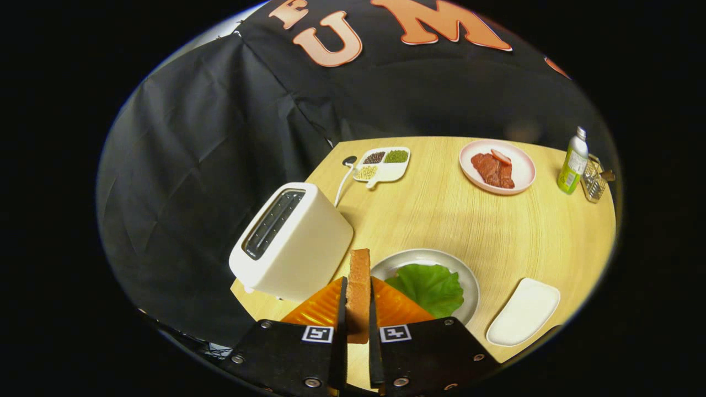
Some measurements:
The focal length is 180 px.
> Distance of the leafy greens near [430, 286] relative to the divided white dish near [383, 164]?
Estimated: 38.0 centimeters.
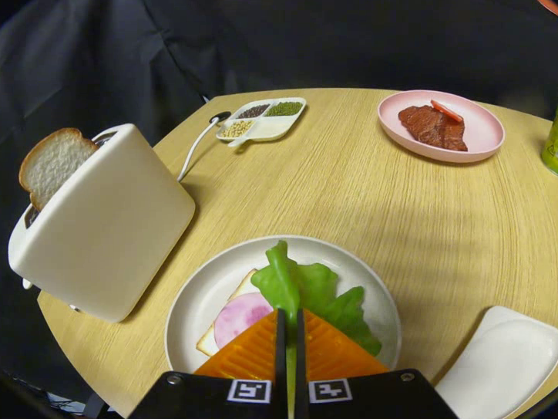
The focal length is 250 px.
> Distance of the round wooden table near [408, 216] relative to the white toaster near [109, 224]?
Estimated: 30.5 centimeters.
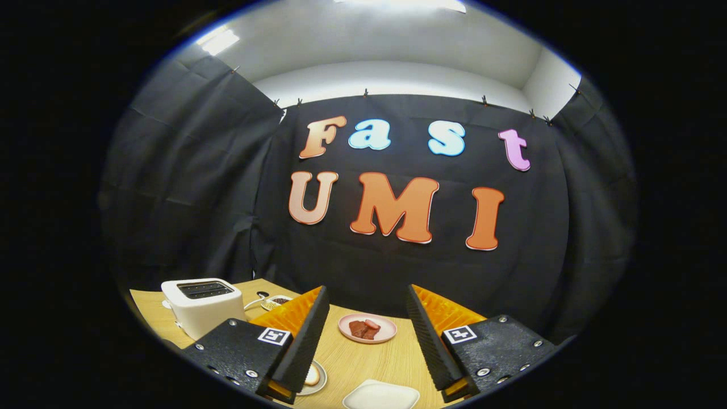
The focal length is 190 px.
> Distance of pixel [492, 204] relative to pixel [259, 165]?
Estimated: 138.6 centimeters.
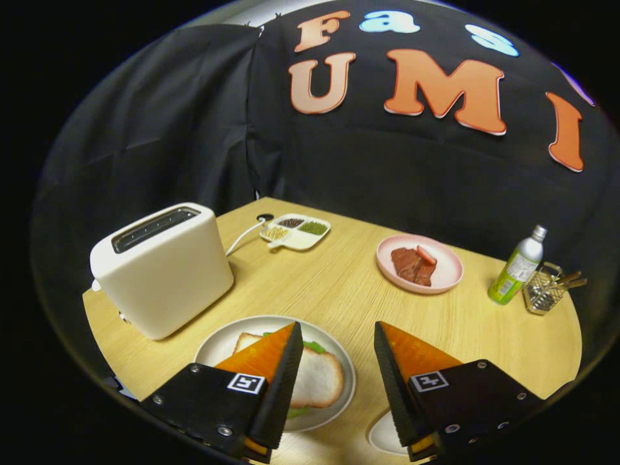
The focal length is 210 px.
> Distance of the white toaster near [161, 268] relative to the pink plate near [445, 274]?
Estimated: 49.7 centimeters.
